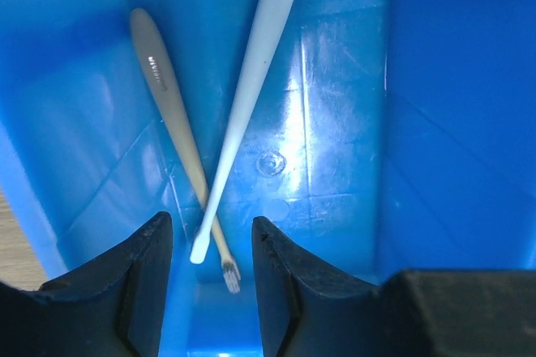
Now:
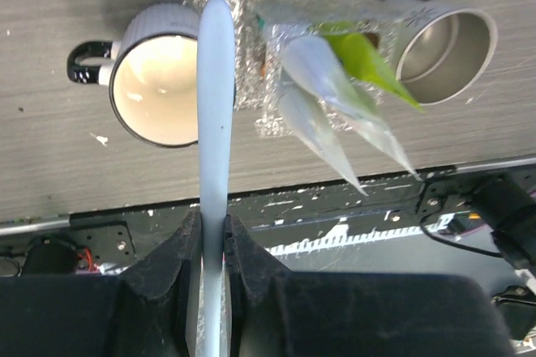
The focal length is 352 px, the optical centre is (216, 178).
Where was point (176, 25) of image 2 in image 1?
out of view
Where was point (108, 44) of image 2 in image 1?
out of view
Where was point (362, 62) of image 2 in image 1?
out of view
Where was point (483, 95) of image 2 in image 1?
out of view
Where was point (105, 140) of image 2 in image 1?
out of view
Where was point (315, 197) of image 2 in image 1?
out of view
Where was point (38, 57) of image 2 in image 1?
out of view
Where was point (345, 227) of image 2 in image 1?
out of view
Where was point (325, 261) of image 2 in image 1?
out of view
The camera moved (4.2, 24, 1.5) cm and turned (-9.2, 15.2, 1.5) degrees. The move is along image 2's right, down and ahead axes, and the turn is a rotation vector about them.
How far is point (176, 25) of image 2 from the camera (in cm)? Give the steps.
In image 1: out of view, so can't triangulate
Depth ≈ 23.5 cm
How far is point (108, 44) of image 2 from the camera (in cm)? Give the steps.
In image 1: out of view, so can't triangulate
Depth ≈ 27.5 cm
